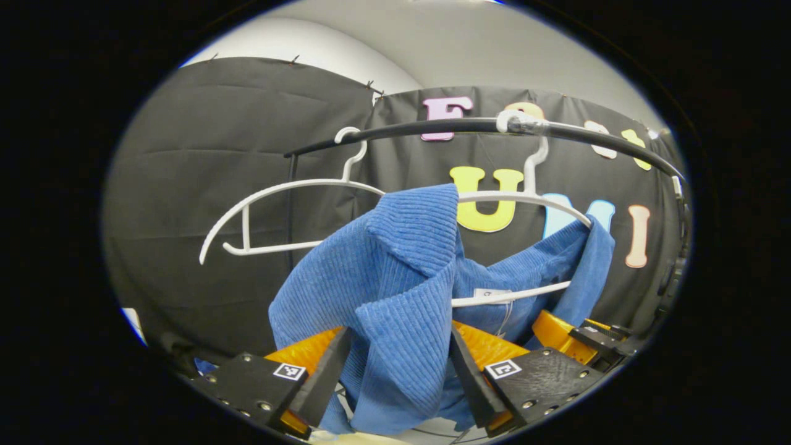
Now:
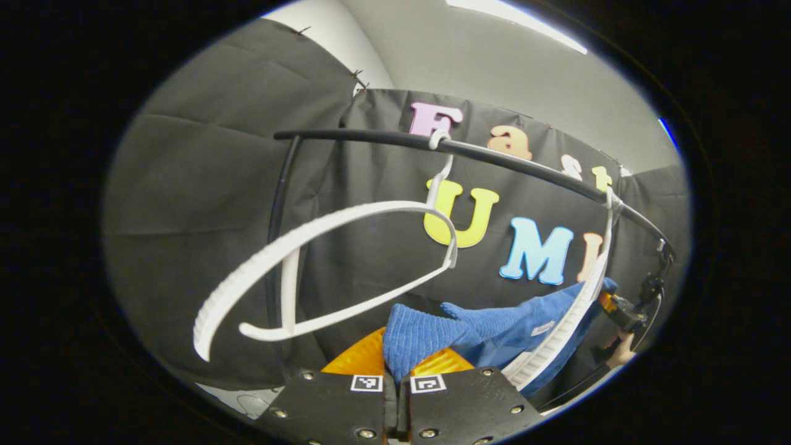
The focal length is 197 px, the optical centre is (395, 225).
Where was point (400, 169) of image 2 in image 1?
[423, 162]
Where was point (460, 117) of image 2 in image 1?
[469, 104]
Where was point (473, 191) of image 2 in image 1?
[496, 173]
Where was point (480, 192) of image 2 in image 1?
[503, 173]
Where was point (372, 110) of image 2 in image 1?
[390, 115]
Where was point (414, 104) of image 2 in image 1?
[425, 101]
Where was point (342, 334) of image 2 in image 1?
hidden
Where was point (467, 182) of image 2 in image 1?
[489, 165]
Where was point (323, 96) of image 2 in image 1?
[343, 112]
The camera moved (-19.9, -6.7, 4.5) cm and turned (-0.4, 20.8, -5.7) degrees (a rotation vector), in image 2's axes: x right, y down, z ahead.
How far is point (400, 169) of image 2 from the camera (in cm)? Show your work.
Same point in image 1: (423, 162)
Lens distortion: too large to triangulate
Estimated depth: about 95.1 cm
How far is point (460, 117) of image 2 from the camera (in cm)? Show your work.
Same point in image 1: (469, 104)
Lens distortion: too large to triangulate
Estimated depth: about 96.5 cm
